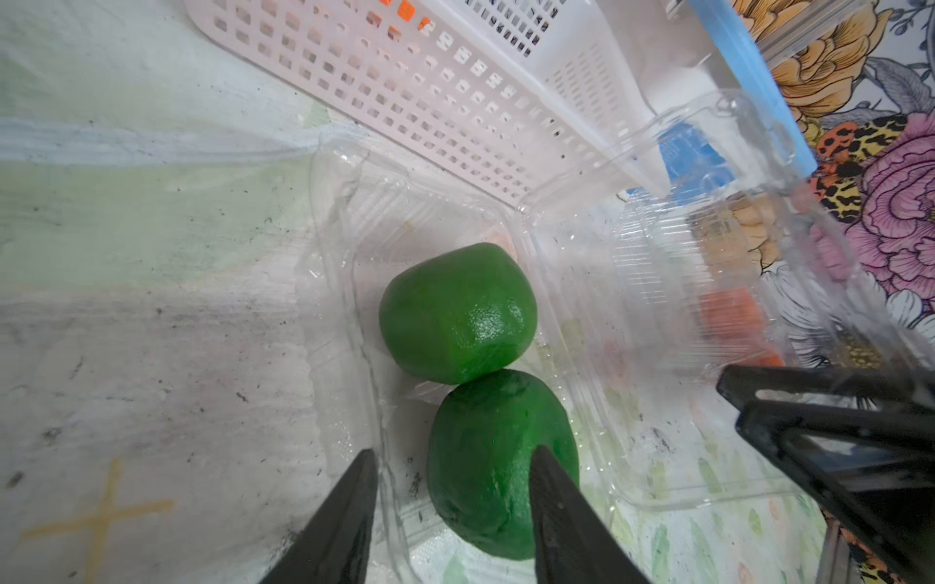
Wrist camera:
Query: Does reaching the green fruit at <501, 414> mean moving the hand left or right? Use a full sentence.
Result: To grasp the green fruit at <501, 414>, the jaws have to slide right.
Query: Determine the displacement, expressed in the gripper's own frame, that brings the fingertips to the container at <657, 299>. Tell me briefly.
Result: You'd move 0.258m right, 0.120m down and 0.305m forward.
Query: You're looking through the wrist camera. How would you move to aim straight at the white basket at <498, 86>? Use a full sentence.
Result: Depth aside, aligning with the white basket at <498, 86> needs a move of 0.022m right and 0.096m up.
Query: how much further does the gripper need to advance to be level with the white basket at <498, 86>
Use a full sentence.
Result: Ignoring sideways offset, the white basket at <498, 86> is ahead of the fingertips along the gripper's axis by 0.135m.
